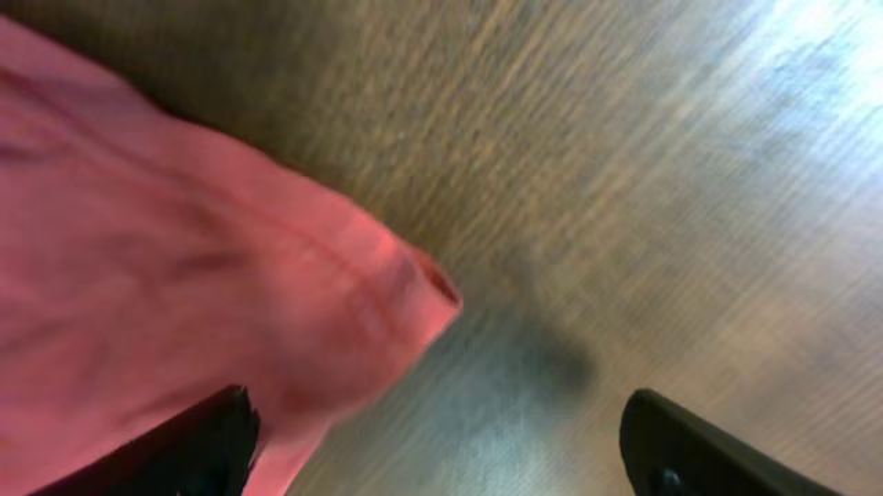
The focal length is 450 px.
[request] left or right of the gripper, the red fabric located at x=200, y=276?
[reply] That's left.
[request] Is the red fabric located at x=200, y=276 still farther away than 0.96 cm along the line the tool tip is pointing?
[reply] yes
